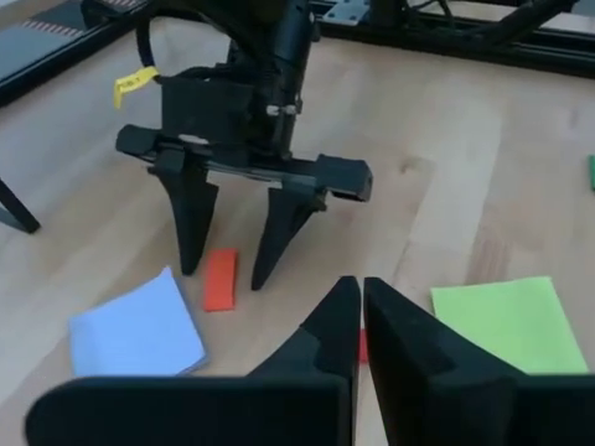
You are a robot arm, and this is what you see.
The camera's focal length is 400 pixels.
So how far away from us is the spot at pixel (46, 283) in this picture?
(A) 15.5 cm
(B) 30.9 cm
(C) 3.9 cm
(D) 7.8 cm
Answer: B
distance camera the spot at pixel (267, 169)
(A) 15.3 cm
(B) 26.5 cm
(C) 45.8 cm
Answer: B
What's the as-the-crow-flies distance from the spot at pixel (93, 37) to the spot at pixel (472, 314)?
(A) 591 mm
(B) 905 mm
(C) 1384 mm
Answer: A
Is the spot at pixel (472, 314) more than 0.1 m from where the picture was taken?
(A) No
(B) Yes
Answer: B
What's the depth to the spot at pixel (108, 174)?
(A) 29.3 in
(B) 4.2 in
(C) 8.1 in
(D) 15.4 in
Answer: D
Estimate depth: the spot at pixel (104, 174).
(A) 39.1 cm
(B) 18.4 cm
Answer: A
